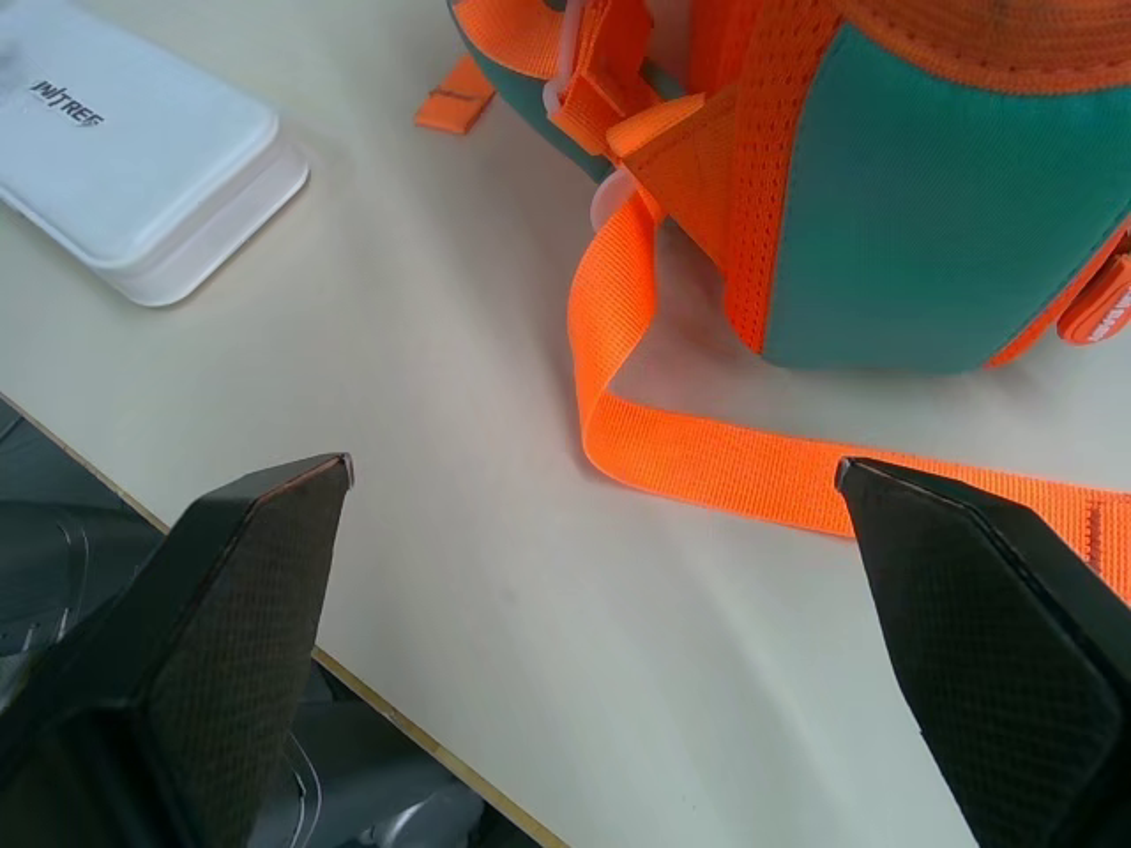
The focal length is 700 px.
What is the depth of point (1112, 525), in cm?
15.9
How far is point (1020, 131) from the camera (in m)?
0.103
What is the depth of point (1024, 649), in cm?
6.3
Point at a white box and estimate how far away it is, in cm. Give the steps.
Position in the image: (133, 151)
Opposite edges: (44, 232), (178, 59)
Apparent size = sqrt((178 - 44)^2 + (232 - 59)^2) = 219 px
Actual size ≈ 8.2 cm
Distance from the camera = focal length * actual size / apparent size = 700 * 8.2 / 219 = 26.2 cm
